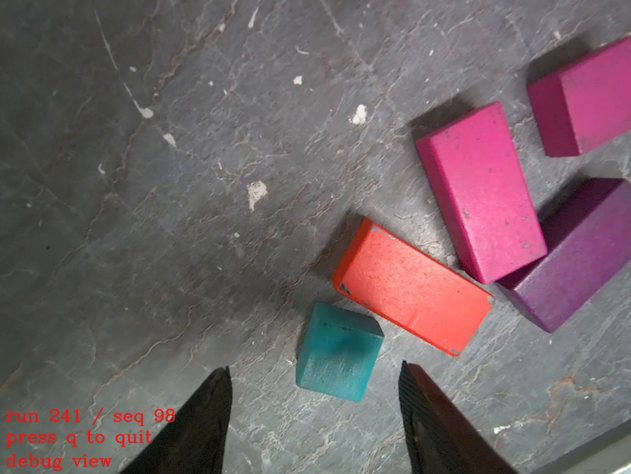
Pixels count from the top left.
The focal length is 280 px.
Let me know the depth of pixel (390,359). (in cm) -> 13.5 centimeters
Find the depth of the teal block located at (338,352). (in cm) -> 11.6 centimeters
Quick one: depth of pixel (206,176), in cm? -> 11.4 centimeters
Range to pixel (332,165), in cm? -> 11.5 centimeters
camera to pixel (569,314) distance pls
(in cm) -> 11.9 centimeters
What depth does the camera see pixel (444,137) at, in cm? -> 10.1 centimeters
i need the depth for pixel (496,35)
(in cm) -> 10.9 centimeters
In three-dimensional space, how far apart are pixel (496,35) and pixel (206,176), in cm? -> 12.8 centimeters
